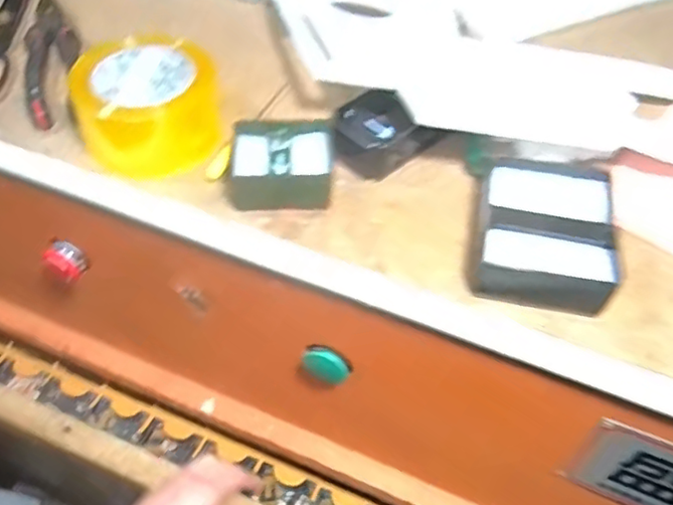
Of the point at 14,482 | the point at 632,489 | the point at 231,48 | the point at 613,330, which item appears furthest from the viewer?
the point at 14,482

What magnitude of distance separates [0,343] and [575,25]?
75.6cm

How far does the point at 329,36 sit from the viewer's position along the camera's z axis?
0.544 meters

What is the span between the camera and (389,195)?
50.7 centimetres

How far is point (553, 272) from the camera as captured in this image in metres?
0.418

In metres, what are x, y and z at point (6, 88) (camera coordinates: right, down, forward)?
(-0.301, -0.149, 0.572)

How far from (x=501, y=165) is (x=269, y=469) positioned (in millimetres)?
417

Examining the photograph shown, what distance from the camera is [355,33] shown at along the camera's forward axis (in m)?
0.558

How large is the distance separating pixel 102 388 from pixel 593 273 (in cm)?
56.2

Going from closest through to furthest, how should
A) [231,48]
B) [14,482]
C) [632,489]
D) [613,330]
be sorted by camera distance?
[613,330]
[632,489]
[231,48]
[14,482]

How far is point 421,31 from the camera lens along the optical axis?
595 millimetres

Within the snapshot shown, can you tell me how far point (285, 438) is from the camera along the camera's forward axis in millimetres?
644

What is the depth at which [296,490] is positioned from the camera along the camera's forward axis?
2.199ft

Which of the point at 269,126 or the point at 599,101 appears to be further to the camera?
the point at 599,101

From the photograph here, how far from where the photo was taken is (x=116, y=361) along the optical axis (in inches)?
26.92

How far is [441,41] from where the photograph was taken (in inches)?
23.25

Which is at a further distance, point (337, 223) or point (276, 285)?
point (276, 285)

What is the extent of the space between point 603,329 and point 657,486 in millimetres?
134

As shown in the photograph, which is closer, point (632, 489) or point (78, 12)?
point (632, 489)

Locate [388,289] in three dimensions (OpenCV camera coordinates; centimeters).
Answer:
(3.6, 2.7, 44.6)

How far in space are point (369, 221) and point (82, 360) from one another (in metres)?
0.401

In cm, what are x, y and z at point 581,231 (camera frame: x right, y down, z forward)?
(16.8, -1.2, 45.2)

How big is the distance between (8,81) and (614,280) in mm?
534
